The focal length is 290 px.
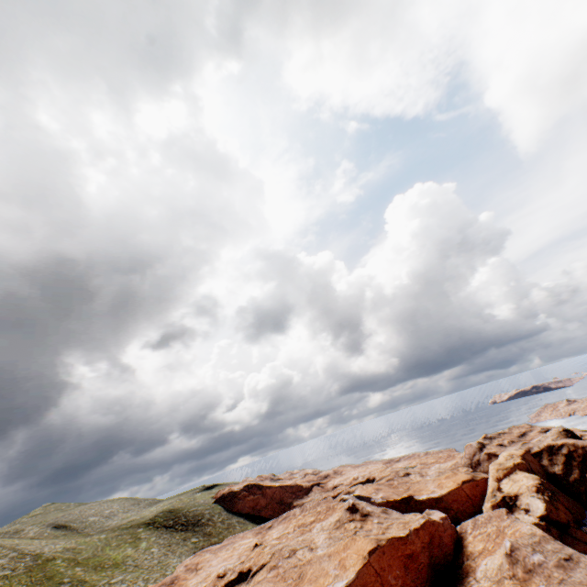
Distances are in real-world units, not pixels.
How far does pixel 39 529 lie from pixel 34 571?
116ft

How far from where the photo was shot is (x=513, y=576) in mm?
33031

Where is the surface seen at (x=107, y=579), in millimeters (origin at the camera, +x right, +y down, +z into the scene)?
(-31008, 47698, 49000)

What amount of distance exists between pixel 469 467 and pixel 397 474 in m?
18.4

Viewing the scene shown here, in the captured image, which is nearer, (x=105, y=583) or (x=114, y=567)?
(x=105, y=583)

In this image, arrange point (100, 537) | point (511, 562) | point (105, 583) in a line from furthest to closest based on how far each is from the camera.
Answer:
point (100, 537)
point (105, 583)
point (511, 562)

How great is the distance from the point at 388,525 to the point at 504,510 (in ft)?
57.5

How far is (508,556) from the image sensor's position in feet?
113

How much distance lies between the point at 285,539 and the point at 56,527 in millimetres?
66507

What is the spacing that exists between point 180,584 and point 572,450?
73.6m

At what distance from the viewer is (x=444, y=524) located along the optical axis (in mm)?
46156

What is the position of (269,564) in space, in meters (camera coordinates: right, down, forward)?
(-3.45, 38.52, 41.72)

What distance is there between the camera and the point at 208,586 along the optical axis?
140 feet

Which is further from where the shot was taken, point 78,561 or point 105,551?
point 105,551

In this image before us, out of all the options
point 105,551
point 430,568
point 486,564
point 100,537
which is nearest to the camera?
point 486,564

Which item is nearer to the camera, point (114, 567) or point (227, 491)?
point (114, 567)

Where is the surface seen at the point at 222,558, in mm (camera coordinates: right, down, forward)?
(-12336, 45923, 50938)

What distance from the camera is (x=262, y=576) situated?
39.2 meters

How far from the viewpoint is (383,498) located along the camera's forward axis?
60031 mm

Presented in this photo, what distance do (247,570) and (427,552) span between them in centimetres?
2622

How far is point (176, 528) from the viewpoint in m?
65.2

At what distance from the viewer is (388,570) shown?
36125 mm

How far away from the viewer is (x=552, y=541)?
34031 mm
